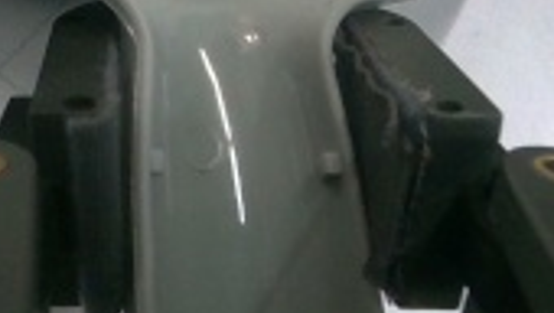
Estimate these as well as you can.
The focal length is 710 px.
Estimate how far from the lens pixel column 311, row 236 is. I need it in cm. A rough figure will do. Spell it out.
nine centimetres
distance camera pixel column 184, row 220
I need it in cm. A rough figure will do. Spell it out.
eight centimetres
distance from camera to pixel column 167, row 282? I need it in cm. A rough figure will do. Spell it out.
eight centimetres
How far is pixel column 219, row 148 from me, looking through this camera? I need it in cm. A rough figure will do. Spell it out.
nine centimetres
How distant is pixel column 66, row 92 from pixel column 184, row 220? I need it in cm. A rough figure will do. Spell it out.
two centimetres
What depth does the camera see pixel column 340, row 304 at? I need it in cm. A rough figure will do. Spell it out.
eight centimetres
